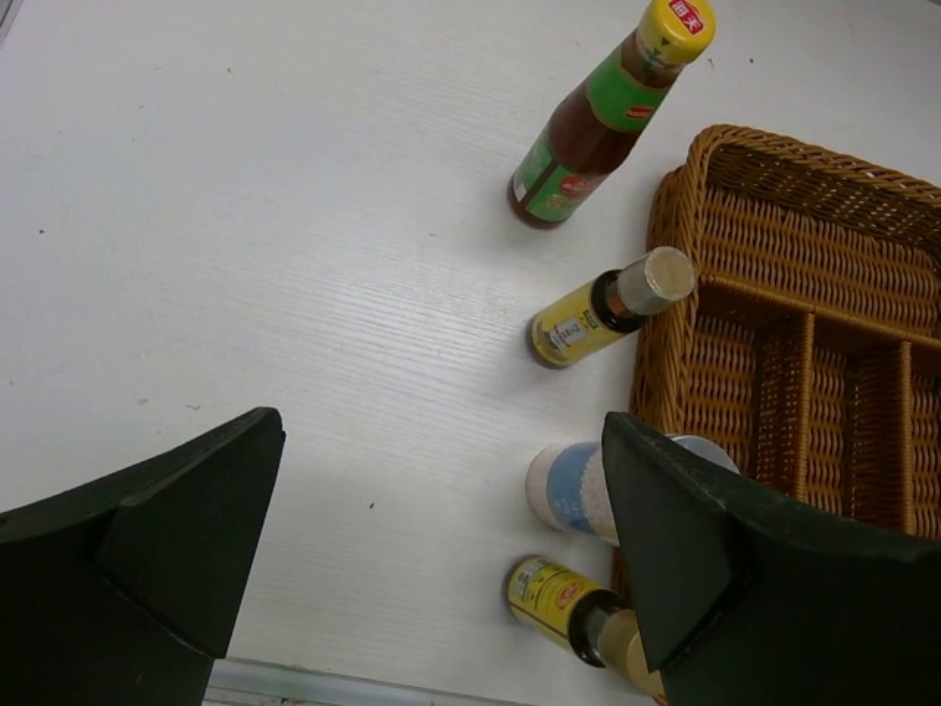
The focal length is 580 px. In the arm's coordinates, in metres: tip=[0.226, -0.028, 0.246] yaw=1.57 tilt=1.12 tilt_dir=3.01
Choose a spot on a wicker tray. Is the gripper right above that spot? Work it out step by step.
Wicker tray: pixel (799, 359)
Going straight down, the gripper lands at: (361, 461)
Error right in the image ≈ 0.295 m
Error up in the image ≈ 0.070 m
Image right, in the arm's axes = (cos(yaw), sin(yaw)) = (cos(1.57), sin(1.57)) = (0.001, 1.000)
Image up, in the arm's axes = (-sin(yaw), cos(yaw)) = (-1.000, 0.001)
Move = error right · image right + error up · image up = 0.295 · (0.001, 1.000) + 0.070 · (-1.000, 0.001) = (-0.070, 0.295) m
Goal = tip + move = (0.226, -0.028) + (-0.070, 0.295) = (0.156, 0.267) m
Length of the move = √((-0.070)² + 0.295²) = 0.303 m
Lined up (within 0.02 m)? 0.303 ≥ 0.02, so no
